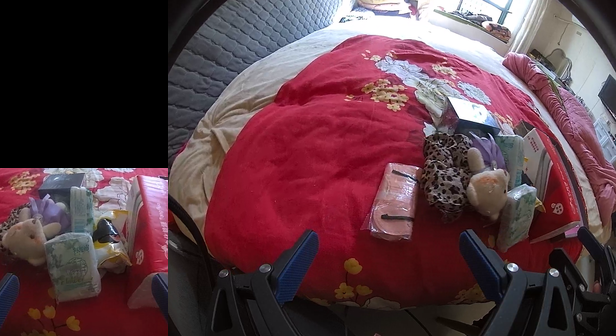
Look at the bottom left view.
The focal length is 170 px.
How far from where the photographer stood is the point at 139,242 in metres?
0.178

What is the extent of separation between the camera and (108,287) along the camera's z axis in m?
0.223

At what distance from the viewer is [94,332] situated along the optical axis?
0.194 metres

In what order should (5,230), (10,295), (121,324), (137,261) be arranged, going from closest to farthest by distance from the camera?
(10,295), (137,261), (121,324), (5,230)

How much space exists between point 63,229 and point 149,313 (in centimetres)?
16.0

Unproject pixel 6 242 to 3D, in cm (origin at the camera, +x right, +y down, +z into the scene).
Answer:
(-9.7, -1.0, 19.5)

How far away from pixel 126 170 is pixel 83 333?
1.364ft

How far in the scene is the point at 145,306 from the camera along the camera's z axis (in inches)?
7.88

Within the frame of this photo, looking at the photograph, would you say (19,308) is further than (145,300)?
Yes

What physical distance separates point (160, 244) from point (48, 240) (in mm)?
134

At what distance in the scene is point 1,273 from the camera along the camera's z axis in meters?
0.234

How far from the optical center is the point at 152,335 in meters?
0.186

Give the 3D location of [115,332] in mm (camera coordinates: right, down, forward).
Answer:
(38, 102, 192)

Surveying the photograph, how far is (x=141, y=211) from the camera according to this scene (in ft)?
0.637

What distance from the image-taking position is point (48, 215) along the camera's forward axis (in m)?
0.216

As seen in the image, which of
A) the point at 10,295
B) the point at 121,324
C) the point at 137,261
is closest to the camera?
the point at 10,295

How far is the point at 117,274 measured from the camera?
234 mm

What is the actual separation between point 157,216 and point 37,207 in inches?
6.17

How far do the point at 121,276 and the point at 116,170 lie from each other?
32.1cm

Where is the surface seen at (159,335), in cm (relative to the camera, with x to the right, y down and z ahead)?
(9.5, 11.1, 18.4)

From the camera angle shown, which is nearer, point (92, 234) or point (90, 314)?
point (90, 314)

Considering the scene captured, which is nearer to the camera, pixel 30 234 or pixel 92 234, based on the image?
pixel 30 234

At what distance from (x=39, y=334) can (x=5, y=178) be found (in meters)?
0.404
